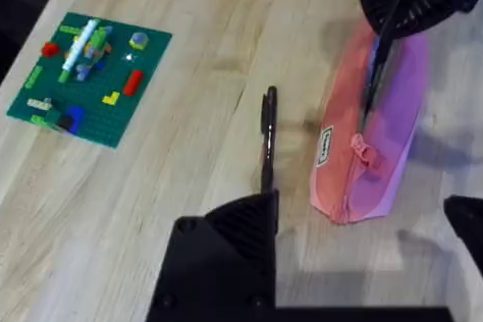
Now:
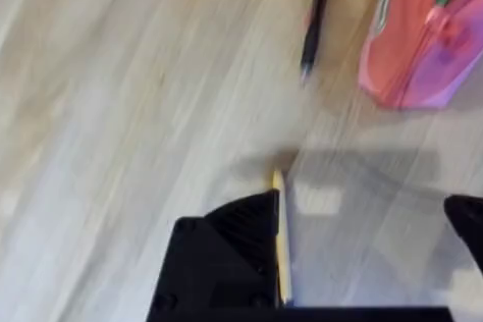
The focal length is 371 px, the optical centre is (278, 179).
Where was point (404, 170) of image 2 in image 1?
[367, 276]
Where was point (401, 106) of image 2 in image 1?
[350, 219]
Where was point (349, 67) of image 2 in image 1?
[302, 193]
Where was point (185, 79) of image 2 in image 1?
[162, 224]
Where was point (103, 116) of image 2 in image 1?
[87, 268]
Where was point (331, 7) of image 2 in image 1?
[279, 148]
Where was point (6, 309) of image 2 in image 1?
out of view
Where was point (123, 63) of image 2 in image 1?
[105, 218]
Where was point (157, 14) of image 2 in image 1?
[134, 173]
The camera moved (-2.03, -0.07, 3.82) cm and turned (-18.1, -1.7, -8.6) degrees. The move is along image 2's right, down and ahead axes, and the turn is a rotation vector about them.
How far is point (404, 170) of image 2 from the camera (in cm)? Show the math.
In image 1: (367, 276)
Lens distortion: small
Without the rotation = (367, 276) rotated by (18.1, 1.7, 8.6) degrees = (369, 170)
Parallax in x = 369 - 404 = -35 px
Pixels from centre = 369 - 278 = 91 px
Depth = (focal length · move right - pixels from centre · move ahead) / parallax = (371 · (-2.03) - 91 · 3.82) / (-35) = (-753.13 - 347.62) / (-35) = -1100.75 / (-35) = 31.4 cm
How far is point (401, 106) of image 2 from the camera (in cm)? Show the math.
In image 1: (350, 219)
Lens distortion: small
Without the rotation = (350, 219) rotated by (18.1, 1.7, 8.6) degrees = (364, 112)
Parallax in x = 364 - 401 = -37 px
Pixels from centre = 364 - 278 = 86 px
Depth = (focal length · move right - pixels from centre · move ahead) / parallax = (371 · (-2.03) - 86 · 3.82) / (-37) = (-753.13 - 328.52) / (-37) = -1081.65 / (-37) = 29.2 cm
